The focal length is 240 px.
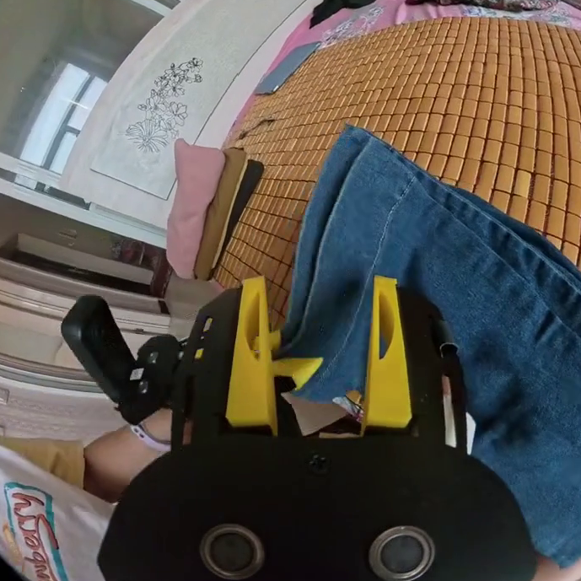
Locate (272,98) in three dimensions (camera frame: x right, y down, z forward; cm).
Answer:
(-8.6, -70.0, 69.1)

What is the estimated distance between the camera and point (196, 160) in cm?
53.1

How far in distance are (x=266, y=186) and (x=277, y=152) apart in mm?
110

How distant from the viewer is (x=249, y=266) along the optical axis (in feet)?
1.844

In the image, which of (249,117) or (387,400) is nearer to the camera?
(387,400)

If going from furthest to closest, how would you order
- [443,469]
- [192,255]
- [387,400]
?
[192,255]
[387,400]
[443,469]

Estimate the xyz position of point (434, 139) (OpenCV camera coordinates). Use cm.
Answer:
(22.0, -23.5, 27.3)

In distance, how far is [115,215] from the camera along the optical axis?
2.871 feet

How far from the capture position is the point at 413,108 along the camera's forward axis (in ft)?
0.985

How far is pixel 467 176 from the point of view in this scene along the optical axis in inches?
9.37

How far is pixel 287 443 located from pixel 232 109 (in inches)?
46.62

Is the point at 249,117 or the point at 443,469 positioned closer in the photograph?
the point at 443,469

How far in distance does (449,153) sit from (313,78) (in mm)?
564

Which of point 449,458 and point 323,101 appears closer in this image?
point 449,458

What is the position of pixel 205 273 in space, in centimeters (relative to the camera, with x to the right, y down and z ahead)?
(-24.8, -4.6, 66.2)

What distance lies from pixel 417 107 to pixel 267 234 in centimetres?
40.8

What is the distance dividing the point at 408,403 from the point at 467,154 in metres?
0.360

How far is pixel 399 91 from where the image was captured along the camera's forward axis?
0.322 metres

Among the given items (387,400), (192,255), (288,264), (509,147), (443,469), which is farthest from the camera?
(192,255)

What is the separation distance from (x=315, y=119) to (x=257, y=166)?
0.199 meters

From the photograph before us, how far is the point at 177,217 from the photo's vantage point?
61.1 centimetres

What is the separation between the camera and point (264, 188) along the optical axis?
22.76 inches

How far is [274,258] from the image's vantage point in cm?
50.1
